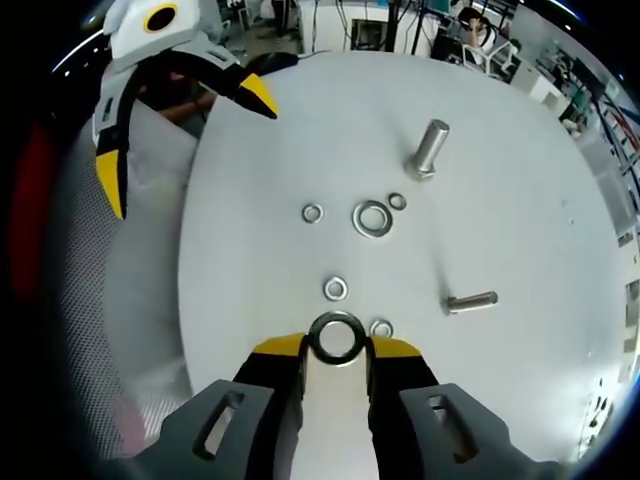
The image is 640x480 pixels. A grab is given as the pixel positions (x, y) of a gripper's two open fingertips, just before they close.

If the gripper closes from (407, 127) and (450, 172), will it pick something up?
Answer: Yes

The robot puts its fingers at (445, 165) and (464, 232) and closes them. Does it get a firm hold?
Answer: No

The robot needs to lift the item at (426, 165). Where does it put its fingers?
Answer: [[409, 137], [448, 160]]

